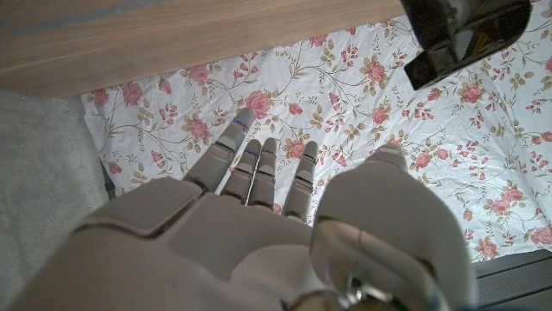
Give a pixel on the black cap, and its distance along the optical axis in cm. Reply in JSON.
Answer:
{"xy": [468, 34], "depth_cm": 9.0}

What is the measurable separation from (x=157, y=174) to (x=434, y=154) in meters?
0.906

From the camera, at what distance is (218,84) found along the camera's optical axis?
59.8 cm

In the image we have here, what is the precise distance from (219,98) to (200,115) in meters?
0.078

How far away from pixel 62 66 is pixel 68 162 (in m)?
0.270

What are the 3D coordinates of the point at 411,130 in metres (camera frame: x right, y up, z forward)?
(0.446, 0.074, 0.629)

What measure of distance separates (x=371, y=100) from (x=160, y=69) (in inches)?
24.90

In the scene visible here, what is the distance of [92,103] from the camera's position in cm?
58.5

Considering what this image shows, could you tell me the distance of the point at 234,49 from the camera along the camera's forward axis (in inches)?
21.17

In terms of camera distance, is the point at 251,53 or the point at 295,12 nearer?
the point at 295,12

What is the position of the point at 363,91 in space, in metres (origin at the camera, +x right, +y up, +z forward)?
(0.278, 0.186, 0.615)

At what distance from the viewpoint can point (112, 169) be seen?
599 mm

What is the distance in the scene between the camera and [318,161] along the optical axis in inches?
24.86

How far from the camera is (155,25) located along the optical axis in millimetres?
384

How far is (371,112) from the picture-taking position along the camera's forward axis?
0.621 m

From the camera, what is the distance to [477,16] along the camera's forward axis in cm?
9.0

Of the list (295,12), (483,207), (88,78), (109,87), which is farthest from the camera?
(483,207)

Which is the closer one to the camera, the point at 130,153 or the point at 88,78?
the point at 88,78
